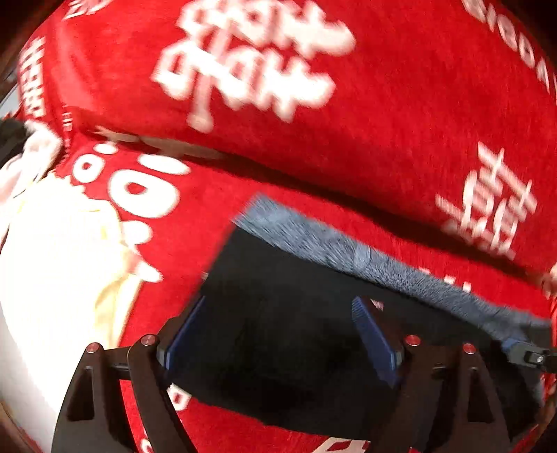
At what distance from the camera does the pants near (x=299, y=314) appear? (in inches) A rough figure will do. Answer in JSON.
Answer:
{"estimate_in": 7}
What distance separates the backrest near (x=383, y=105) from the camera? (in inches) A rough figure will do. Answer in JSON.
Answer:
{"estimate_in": 6}
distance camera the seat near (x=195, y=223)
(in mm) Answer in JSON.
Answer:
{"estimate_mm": 225}
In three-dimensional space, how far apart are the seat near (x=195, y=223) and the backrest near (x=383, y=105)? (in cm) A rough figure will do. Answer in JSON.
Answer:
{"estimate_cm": 23}
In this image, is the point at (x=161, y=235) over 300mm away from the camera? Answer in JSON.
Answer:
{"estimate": false}
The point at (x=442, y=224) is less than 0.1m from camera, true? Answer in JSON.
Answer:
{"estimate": false}
